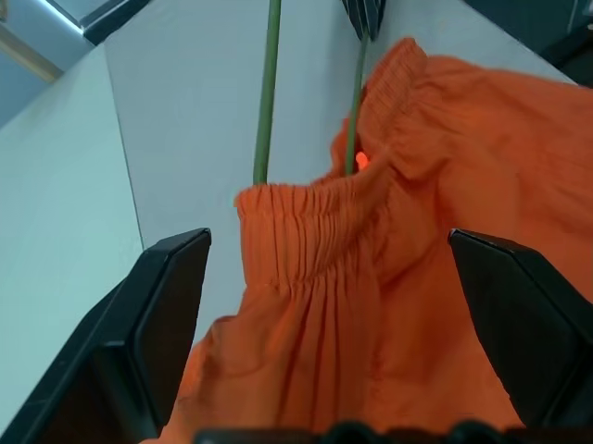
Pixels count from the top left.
> Tell me the depth offset from point x=140, y=395 to point x=528, y=57. [m]
~0.197 m
> Of point x=177, y=198 and point x=85, y=74, which one is farther from the camera?
point x=85, y=74
> Is it the case that point x=327, y=94 lies farther from the camera than point x=458, y=128? Answer yes or no.
yes
